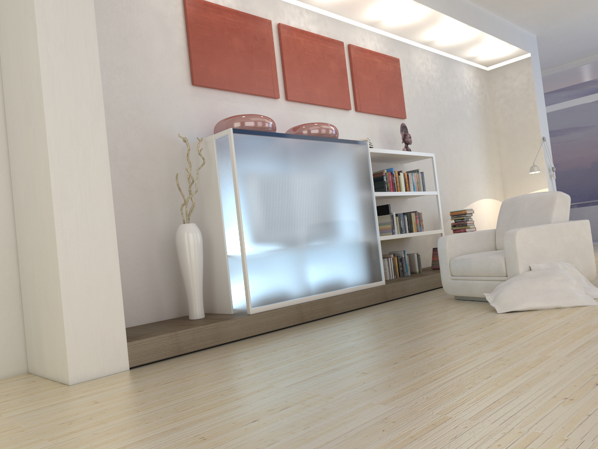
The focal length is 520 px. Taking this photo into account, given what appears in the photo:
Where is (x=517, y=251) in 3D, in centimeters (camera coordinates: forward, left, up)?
(388, -164, -20)

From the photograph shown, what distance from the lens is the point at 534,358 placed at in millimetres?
2363

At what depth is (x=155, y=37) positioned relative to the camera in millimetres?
4290

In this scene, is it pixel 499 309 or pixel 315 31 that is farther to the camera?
pixel 315 31

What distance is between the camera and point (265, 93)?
504cm

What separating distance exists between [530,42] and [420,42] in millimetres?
2252

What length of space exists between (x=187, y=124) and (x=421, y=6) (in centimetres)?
334

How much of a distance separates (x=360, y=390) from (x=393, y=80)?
17.1ft

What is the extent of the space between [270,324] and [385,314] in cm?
96

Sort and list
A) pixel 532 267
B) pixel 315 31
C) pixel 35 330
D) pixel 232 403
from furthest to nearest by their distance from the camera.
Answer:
pixel 315 31 > pixel 532 267 > pixel 35 330 > pixel 232 403

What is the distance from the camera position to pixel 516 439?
1504 mm

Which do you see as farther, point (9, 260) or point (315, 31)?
point (315, 31)

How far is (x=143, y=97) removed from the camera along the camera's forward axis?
4.16 m

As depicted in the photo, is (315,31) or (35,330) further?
(315,31)

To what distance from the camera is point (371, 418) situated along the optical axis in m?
1.81

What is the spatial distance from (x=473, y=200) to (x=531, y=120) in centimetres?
169

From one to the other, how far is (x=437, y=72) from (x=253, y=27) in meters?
3.48

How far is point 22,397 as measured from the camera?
2702 millimetres

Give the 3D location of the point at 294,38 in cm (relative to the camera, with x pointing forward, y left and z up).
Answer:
(541, 5, 194)

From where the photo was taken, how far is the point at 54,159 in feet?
9.62

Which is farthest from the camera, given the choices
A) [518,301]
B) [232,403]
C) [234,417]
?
[518,301]

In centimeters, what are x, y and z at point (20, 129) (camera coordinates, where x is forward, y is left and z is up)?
(323, 174, 59)

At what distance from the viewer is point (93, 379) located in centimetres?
295
